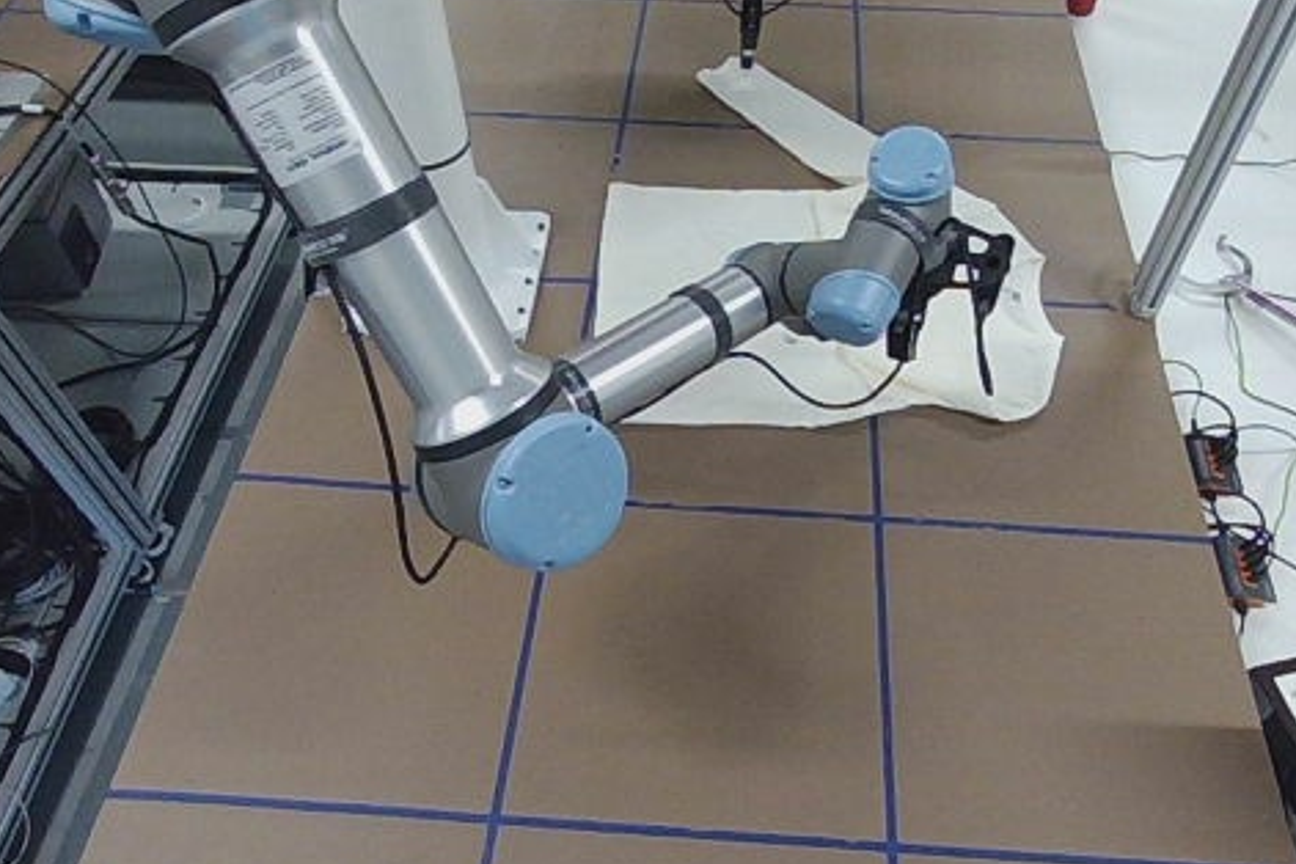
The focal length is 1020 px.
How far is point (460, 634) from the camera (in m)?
1.147
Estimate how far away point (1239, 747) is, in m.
1.070
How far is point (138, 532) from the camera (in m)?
2.132
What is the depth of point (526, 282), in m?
1.457
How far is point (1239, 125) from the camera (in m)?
1.178
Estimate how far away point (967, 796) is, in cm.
103.7
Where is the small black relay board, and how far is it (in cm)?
(1214, 458), 138.2 cm
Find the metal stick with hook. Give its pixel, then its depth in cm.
(1242, 284), 162.9 cm
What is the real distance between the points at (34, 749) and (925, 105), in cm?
196.3
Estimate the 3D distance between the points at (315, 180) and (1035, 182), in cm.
132.5
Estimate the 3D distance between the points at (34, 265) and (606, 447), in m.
2.341
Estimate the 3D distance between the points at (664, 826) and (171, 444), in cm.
173.6
